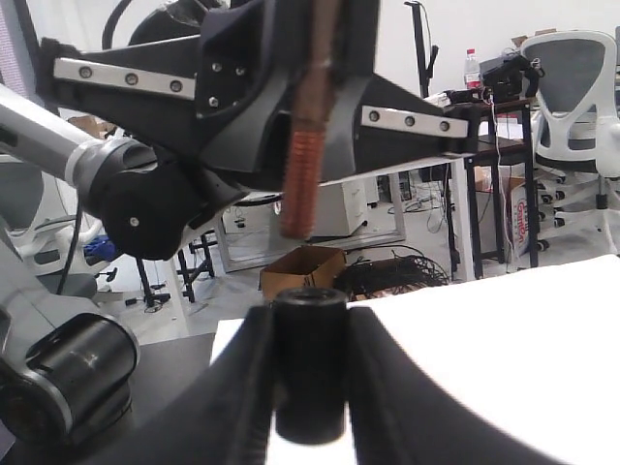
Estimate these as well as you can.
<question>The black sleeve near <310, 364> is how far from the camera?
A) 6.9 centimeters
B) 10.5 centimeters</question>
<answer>B</answer>
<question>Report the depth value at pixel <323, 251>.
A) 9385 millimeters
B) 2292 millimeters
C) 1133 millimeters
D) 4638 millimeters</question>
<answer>B</answer>
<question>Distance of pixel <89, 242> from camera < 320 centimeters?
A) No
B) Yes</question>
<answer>B</answer>
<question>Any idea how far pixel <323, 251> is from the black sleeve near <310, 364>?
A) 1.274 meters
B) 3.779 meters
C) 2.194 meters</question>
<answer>C</answer>
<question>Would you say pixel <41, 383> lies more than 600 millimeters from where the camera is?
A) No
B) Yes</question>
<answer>A</answer>
